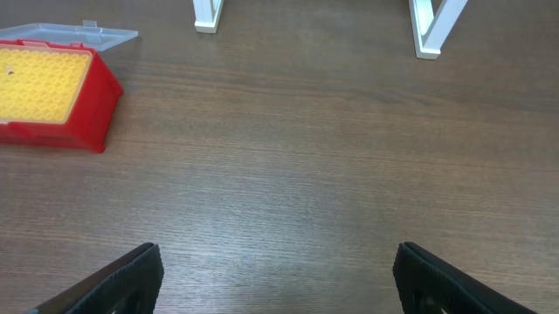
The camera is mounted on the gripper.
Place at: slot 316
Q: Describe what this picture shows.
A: A robot gripper's two dark fingers point over a brown wood-grain table, with an open red box with a yellow top insert at the left and the feet of white supports at the top edge.
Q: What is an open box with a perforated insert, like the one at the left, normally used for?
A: Holding pipette tips
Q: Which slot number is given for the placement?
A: Slot 316
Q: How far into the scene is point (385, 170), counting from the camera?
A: 0.302 metres
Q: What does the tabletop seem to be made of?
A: Wood, or a wood-look material
